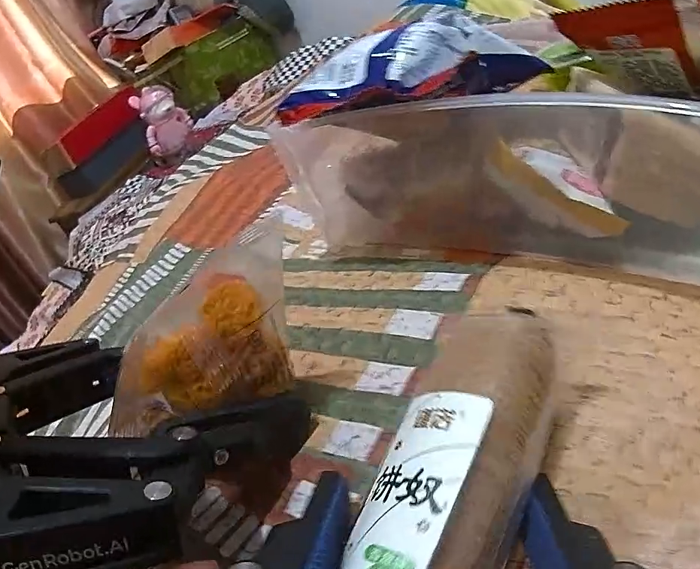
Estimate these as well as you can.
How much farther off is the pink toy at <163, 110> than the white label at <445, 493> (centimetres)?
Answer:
approximately 94.9 cm
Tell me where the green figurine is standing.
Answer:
The figurine is pink, not green, and it is at the upper left beside a red and dark box.
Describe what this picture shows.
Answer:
Black gripper parts reach over a patterned quilt holding packaged items, including a clear bag of orange-yellow pieces and a brown package with a white label, with a clear plastic bin and a pink figurine farther back.
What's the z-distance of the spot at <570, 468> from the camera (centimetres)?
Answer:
approximately 10.2 cm
